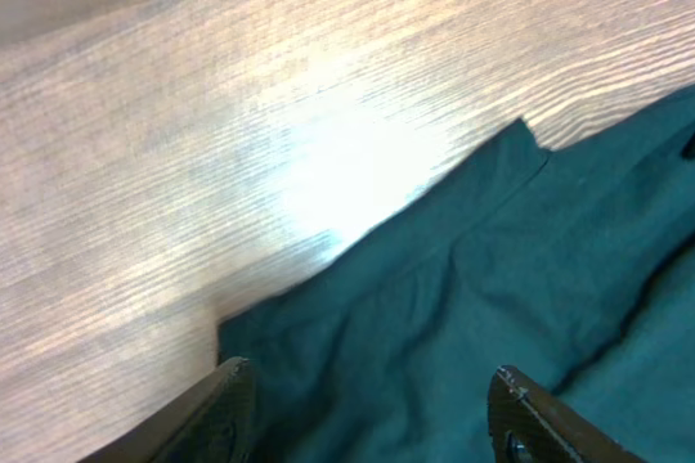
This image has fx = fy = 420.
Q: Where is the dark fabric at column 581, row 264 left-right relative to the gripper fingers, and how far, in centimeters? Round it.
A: 12 centimeters to the right
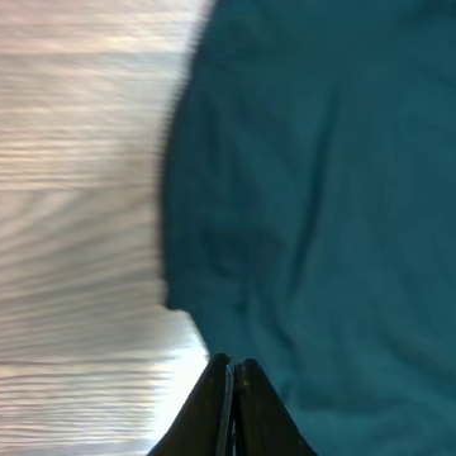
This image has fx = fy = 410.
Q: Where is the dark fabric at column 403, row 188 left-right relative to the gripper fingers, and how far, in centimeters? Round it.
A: 12 centimeters to the right
